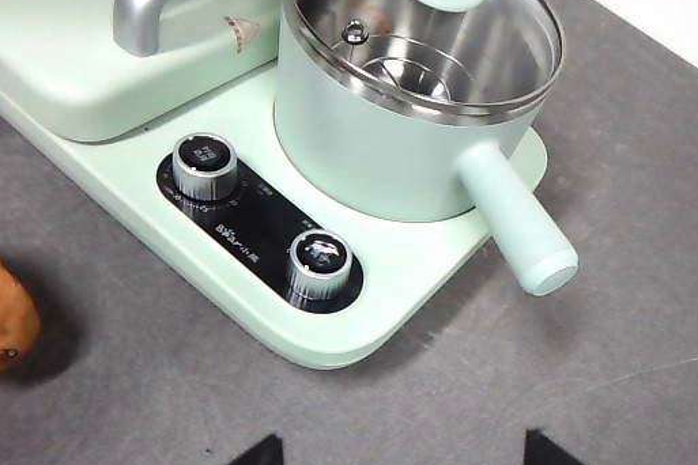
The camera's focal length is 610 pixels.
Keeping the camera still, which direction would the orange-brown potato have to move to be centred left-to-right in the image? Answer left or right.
Right
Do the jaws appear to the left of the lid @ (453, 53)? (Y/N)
Y
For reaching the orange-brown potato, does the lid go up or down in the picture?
Down
